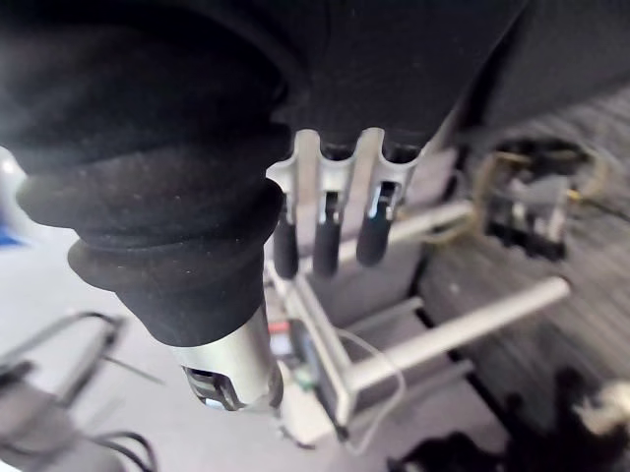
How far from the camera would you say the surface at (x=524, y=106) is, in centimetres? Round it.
25 centimetres
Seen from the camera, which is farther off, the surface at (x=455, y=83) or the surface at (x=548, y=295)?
The surface at (x=548, y=295)
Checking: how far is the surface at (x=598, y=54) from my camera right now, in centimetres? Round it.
24 centimetres
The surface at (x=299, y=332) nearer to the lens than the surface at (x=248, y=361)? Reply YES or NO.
NO
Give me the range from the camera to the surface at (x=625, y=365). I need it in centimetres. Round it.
76 centimetres
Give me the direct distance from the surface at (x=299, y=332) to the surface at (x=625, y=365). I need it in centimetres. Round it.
87 centimetres
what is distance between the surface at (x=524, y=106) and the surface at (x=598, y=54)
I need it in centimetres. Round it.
7 centimetres
